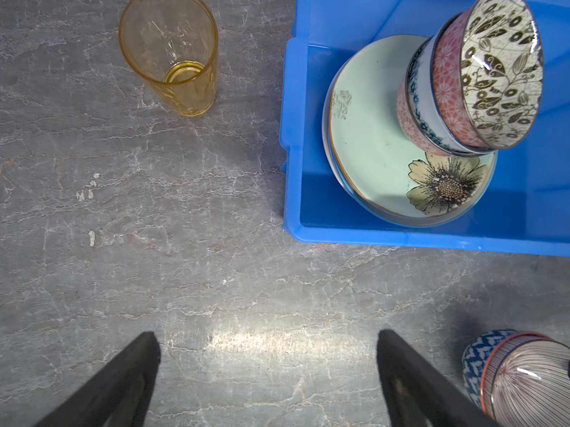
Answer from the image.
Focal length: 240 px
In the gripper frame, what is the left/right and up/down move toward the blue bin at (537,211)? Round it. 37 centimetres right, 6 centimetres down
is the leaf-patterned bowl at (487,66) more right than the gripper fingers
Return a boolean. true
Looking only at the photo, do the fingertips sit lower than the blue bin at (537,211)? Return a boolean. true
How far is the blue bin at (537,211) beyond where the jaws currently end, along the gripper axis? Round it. around 22 centimetres
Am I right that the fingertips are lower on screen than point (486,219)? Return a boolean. true
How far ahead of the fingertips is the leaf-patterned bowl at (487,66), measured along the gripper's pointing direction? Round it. around 21 centimetres
